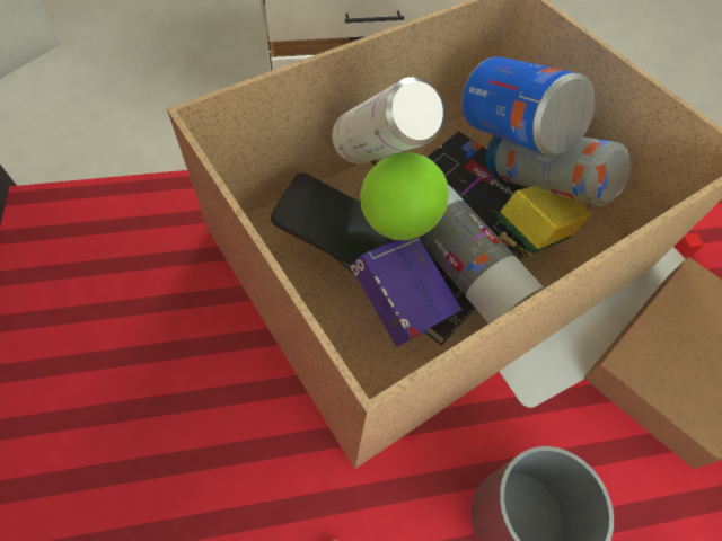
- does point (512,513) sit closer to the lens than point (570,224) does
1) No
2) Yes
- 2
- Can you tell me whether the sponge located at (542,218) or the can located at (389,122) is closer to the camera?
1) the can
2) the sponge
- 1
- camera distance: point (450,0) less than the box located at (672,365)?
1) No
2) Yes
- 1
